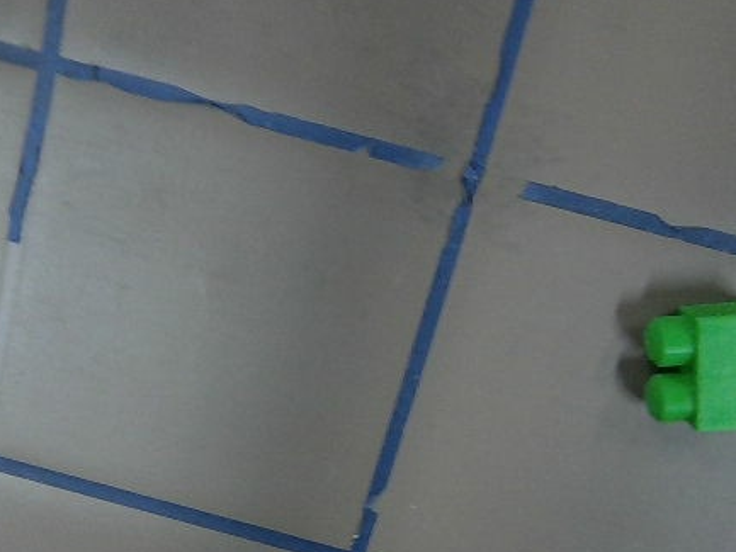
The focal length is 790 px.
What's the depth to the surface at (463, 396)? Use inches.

~18 inches

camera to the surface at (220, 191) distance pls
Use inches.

~17 inches

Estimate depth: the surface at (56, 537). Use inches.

~19 inches

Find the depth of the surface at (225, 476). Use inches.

~19 inches

